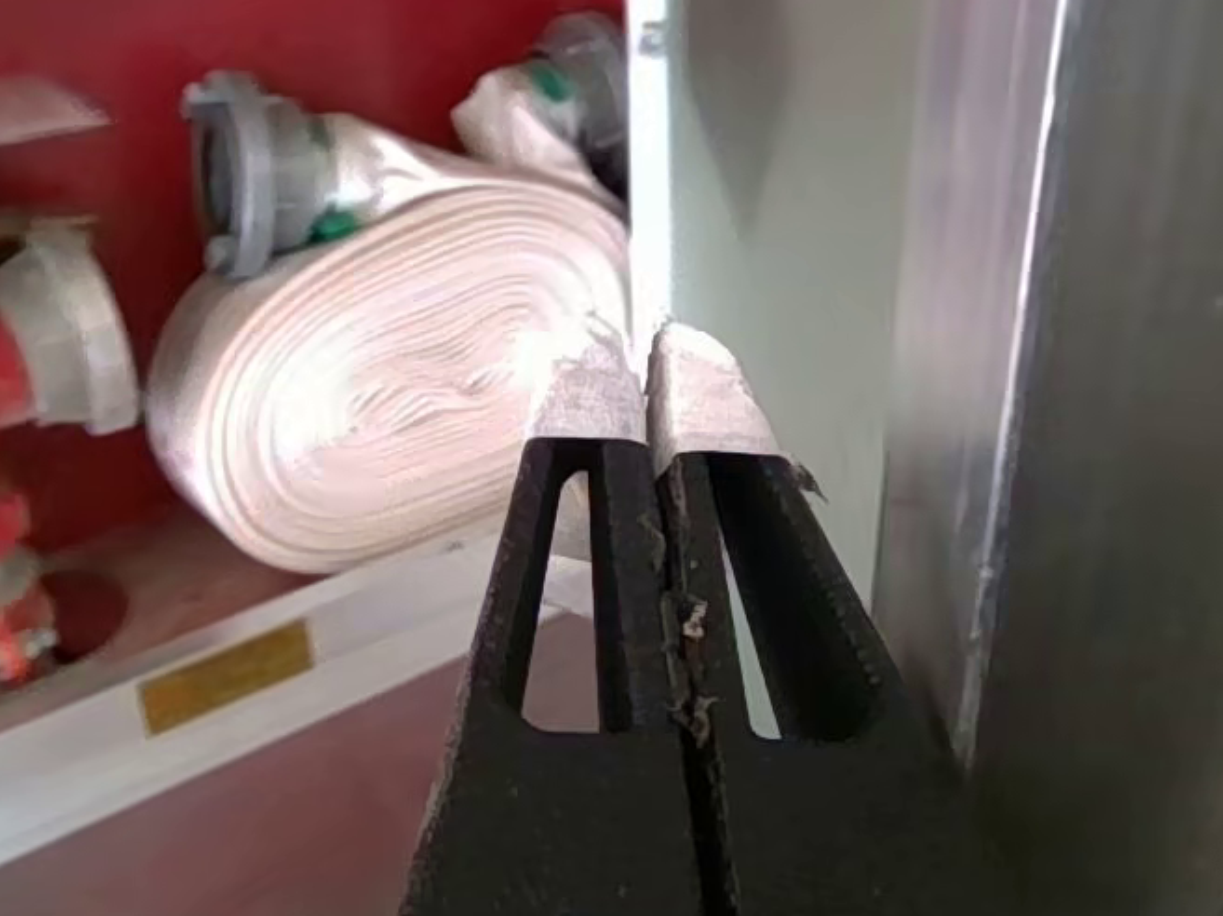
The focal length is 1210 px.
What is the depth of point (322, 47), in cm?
71.0
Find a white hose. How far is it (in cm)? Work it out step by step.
Location: (354, 365)
Edges: (240, 547), (505, 172)
Span in the image = √((505 − 240)² + (547 − 172)²) = 459 px
Actual span ≈ 25.7 cm
Depth = focal length × actual span / span in the image = 1210 × 25.7 / 459 = 67.7 cm
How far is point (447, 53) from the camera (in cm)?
75.3
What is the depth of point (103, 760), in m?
0.619
